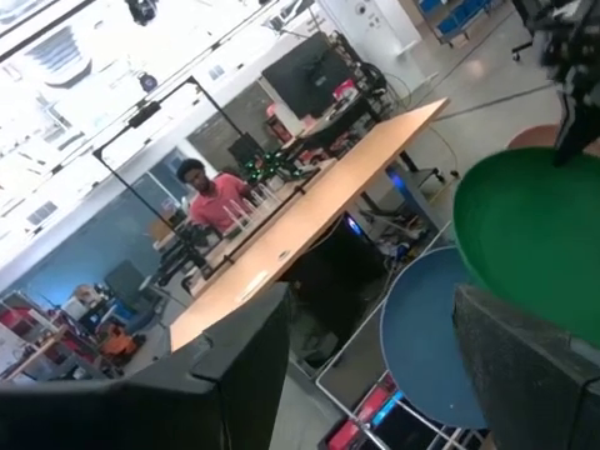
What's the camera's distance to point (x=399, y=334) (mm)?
436 millimeters
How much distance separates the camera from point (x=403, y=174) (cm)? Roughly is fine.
228 centimeters
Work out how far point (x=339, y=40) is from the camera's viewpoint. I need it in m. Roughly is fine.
2.83 meters
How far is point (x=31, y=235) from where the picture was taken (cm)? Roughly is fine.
417 centimeters
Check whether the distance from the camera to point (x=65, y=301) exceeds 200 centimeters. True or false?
True
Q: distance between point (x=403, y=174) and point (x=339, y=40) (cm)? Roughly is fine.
119 centimeters
